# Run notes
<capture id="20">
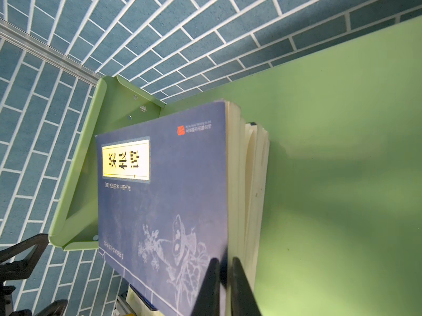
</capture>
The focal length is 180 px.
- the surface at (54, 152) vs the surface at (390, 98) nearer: the surface at (390, 98)
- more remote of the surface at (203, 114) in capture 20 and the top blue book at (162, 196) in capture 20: the top blue book at (162, 196) in capture 20
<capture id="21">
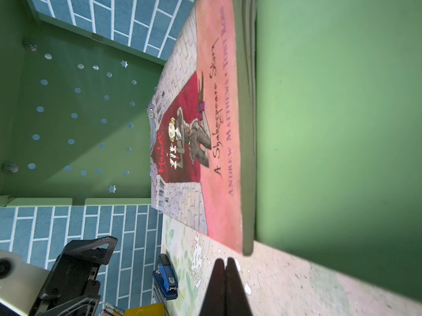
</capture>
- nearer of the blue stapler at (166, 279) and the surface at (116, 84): the surface at (116, 84)
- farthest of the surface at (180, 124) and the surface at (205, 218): the surface at (180, 124)
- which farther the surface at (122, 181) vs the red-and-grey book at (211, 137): the surface at (122, 181)
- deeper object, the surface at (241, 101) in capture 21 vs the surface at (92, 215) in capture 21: the surface at (92, 215) in capture 21
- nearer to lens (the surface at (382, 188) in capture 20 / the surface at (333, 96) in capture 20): the surface at (382, 188) in capture 20
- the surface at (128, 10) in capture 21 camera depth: 44cm
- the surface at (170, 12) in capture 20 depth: 37cm
